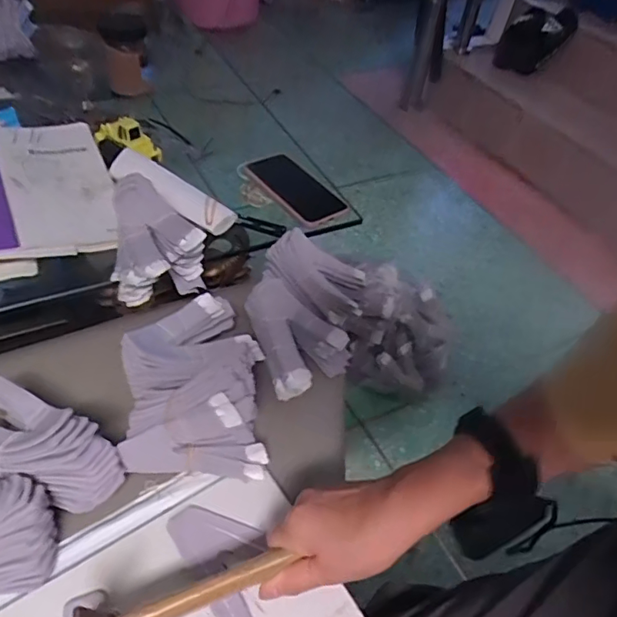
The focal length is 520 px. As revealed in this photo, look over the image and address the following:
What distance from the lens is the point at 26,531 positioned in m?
0.394

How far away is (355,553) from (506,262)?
135.4 cm

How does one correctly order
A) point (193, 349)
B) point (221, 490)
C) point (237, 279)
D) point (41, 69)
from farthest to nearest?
point (41, 69)
point (237, 279)
point (193, 349)
point (221, 490)

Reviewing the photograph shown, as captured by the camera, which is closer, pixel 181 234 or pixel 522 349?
pixel 181 234

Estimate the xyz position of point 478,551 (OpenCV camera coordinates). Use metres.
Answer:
(0.131, 0.187, 0.398)

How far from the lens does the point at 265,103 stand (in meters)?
2.648

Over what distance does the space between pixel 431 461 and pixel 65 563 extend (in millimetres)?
317

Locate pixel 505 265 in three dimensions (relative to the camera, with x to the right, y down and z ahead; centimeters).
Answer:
(58.6, -12.9, 153.4)

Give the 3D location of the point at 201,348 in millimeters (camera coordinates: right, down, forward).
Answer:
(-109, 40, 522)

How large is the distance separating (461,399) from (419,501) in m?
0.733

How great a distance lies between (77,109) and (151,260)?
2.718 feet

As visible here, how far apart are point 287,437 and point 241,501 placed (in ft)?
0.288

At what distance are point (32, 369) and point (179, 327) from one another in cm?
17.9

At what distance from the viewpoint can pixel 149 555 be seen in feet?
1.395

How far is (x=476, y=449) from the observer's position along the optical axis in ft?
1.200

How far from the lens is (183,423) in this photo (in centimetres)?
46.0

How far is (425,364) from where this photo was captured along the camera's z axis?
1042 mm

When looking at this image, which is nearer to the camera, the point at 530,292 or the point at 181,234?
the point at 181,234

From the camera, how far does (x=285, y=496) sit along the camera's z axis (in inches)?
18.80

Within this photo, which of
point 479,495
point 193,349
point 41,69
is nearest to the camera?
point 479,495

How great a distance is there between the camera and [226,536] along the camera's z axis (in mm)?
440

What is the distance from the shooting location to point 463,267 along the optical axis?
1.465m

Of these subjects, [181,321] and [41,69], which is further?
[41,69]
